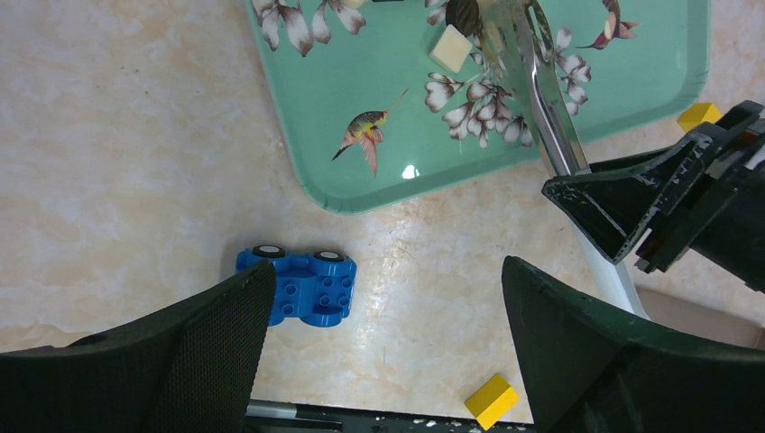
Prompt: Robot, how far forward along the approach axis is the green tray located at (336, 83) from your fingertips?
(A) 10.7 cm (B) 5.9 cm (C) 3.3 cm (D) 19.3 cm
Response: D

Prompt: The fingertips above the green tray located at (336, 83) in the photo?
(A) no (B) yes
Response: A

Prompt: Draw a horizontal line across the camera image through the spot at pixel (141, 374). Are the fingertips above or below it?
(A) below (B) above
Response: B

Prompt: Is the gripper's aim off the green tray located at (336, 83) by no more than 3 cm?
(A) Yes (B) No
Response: B

